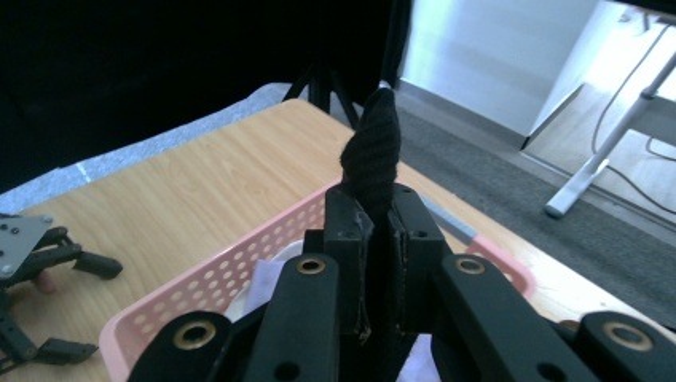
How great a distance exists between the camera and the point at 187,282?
287 millimetres

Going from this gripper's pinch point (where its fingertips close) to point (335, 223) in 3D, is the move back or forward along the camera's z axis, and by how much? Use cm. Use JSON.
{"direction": "back", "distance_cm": 2.8}

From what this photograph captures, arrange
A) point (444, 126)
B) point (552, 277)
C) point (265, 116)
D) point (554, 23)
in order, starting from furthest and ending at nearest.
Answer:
1. point (444, 126)
2. point (554, 23)
3. point (265, 116)
4. point (552, 277)

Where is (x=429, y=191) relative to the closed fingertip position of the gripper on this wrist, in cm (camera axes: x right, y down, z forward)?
(11.9, -0.5, 36.9)

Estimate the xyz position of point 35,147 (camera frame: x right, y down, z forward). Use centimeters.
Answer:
(-96.5, -13.9, 110.1)

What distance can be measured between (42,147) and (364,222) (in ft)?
4.628

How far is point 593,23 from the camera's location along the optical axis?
49.62 inches

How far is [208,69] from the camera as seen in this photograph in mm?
1340

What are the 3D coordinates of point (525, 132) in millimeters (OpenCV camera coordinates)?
(850, -261, 1559)

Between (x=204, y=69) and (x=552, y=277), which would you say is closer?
(x=552, y=277)

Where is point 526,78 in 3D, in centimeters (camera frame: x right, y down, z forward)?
(79.1, -46.7, 143.7)

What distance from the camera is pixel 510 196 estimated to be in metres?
1.384

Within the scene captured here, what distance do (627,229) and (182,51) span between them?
5.769 feet

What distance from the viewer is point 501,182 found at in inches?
56.58

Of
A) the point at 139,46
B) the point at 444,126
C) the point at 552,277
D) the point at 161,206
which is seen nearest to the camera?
the point at 552,277

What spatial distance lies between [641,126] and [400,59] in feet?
3.532

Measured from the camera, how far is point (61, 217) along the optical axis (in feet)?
1.396

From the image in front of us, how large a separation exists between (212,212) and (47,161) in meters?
1.081

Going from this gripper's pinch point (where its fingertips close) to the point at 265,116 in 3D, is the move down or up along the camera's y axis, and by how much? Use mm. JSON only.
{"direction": "up", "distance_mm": 134}

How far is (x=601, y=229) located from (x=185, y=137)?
1693 millimetres

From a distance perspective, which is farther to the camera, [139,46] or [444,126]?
[444,126]

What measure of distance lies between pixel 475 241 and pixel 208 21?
1256mm

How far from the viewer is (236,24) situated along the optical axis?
1.301 meters

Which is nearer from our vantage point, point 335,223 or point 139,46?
point 335,223

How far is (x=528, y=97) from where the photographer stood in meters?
1.470

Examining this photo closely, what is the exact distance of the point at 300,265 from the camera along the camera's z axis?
0.232 ft

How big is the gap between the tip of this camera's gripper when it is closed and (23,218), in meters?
0.303
